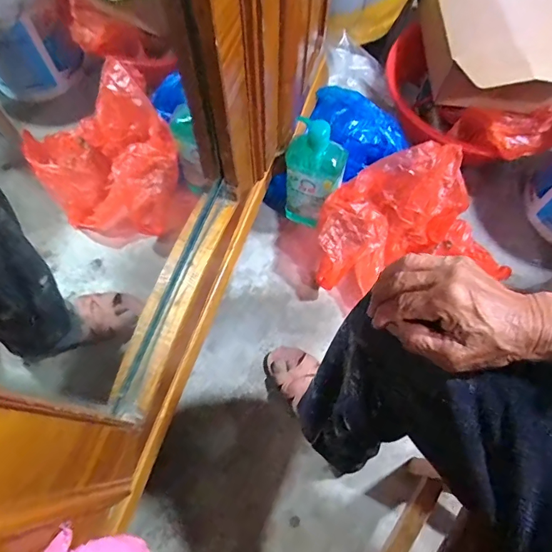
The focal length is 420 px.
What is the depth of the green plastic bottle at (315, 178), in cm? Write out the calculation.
Endpoints: (324, 120), (300, 224)
Actual span ≈ 19.4 cm
Span in the image = √((324 − 300)² + (224 − 120)²) = 107 px
Depth = focal length × actual span ÷ span in the image = 420 × 19.4 ÷ 107 = 76.1 cm
